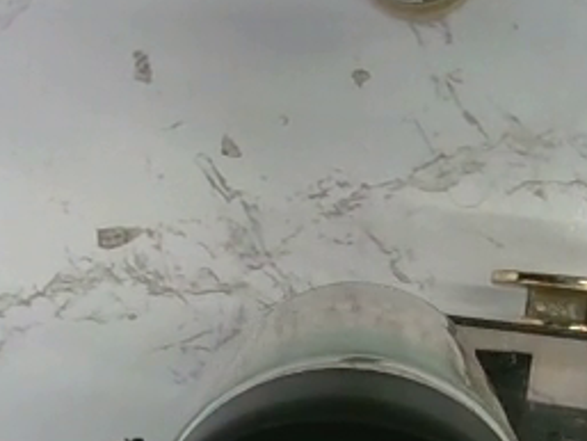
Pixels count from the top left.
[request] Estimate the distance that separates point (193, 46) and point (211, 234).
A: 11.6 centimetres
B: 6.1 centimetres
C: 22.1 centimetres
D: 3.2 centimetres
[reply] B
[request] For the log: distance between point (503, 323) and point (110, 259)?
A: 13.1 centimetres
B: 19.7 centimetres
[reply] A
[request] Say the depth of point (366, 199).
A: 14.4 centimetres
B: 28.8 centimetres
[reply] B
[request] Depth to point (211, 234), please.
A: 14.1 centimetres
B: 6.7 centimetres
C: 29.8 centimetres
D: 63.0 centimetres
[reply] C
